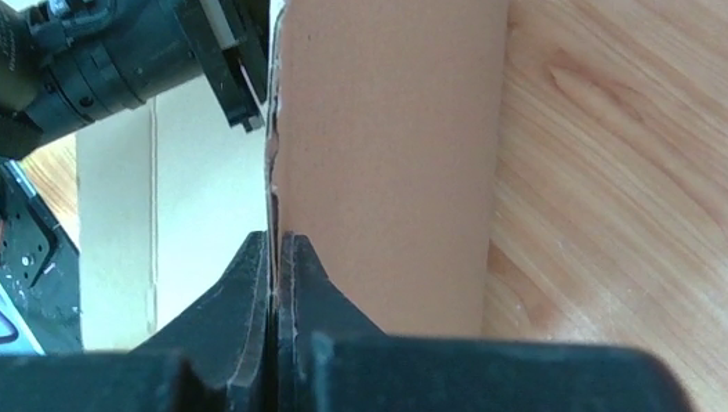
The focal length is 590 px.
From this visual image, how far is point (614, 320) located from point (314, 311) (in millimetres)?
256

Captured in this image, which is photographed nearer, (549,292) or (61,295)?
(549,292)

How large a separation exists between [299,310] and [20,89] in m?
0.17

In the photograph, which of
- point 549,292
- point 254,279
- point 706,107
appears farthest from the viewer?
point 549,292

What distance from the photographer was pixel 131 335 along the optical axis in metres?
0.47

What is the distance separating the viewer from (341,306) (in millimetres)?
96

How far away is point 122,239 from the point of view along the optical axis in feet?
1.49

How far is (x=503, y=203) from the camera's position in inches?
12.70

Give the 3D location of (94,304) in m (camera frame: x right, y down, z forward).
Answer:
(-0.229, 0.085, 0.480)

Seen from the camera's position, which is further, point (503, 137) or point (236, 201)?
point (236, 201)

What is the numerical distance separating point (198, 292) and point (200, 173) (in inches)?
3.58

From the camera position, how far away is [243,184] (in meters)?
0.39

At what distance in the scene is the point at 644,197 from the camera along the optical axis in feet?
0.96

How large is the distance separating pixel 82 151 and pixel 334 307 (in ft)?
1.41

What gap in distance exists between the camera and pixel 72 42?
0.22 meters

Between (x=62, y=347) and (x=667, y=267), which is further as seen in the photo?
(x=62, y=347)

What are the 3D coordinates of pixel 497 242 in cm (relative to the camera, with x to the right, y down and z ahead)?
(6.9, 1.9, 32.8)

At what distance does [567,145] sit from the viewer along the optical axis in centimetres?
30.3

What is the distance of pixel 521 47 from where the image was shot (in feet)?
0.99

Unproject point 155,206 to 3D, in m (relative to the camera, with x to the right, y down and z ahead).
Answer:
(-0.159, 0.001, 0.434)

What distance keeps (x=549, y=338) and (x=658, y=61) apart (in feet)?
0.48

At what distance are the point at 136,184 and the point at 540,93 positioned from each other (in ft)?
0.97

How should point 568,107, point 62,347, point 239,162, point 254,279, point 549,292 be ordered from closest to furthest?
point 254,279 < point 568,107 < point 549,292 < point 239,162 < point 62,347
